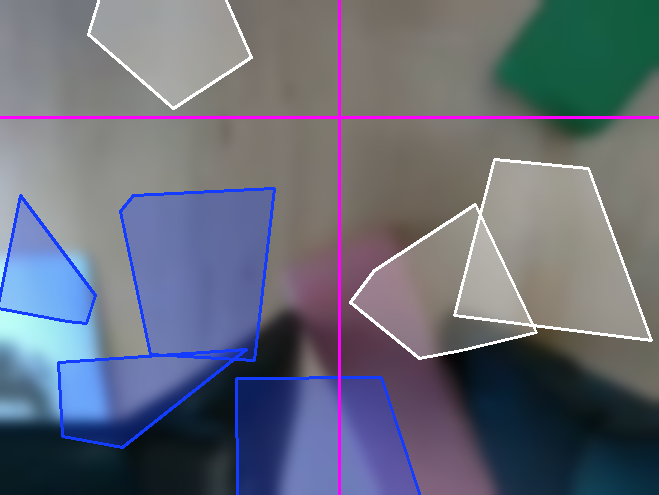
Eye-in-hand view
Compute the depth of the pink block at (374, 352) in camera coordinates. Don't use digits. eighty-nine millimetres
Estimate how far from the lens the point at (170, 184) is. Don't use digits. one hundred millimetres
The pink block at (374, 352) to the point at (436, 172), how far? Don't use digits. thirty-eight millimetres
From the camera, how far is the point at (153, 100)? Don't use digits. ninety-seven millimetres
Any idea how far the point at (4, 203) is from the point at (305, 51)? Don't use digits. seventy-eight millimetres
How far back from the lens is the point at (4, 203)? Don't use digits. one hundred seven millimetres
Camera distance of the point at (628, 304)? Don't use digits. ninety millimetres
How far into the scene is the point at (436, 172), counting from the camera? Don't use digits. ninety-one millimetres
